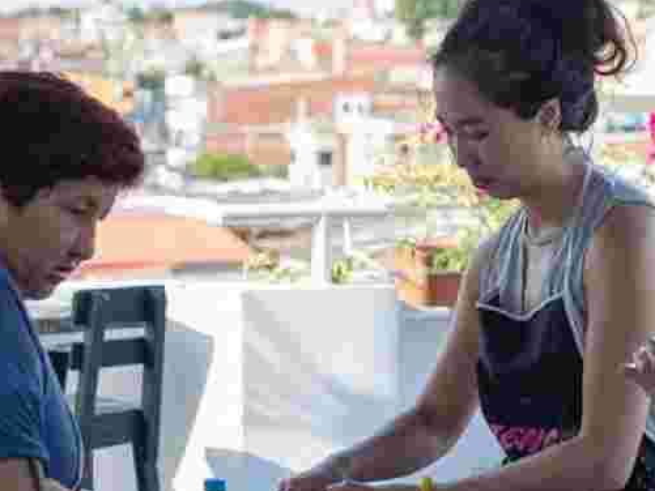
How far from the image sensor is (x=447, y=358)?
2153 mm

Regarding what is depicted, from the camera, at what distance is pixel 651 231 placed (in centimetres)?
185

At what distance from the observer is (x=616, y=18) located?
1.95m

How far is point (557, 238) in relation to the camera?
1910 millimetres

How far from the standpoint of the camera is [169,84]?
158 feet

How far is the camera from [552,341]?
1.88m

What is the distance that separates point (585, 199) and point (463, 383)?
1.15ft

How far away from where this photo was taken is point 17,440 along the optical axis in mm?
1434

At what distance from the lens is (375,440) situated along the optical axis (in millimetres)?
2140

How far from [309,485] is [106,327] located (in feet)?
6.45

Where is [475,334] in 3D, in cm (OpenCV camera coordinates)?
(18, 11, 212)

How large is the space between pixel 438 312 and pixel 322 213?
0.40m

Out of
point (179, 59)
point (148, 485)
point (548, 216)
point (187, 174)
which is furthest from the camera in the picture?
point (179, 59)

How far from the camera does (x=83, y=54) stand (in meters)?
49.8

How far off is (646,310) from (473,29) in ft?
1.17

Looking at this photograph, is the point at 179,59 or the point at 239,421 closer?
the point at 239,421

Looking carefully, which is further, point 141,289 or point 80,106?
point 141,289

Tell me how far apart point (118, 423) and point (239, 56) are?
55199mm

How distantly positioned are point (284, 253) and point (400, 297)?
658 millimetres

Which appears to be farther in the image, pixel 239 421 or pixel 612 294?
pixel 239 421

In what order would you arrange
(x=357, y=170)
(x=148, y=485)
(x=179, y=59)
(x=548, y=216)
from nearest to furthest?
(x=548, y=216) < (x=148, y=485) < (x=357, y=170) < (x=179, y=59)

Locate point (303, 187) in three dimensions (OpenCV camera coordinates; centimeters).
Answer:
(-27, -67, 2049)

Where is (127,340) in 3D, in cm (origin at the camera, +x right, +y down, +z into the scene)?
(-44, 21, 398)
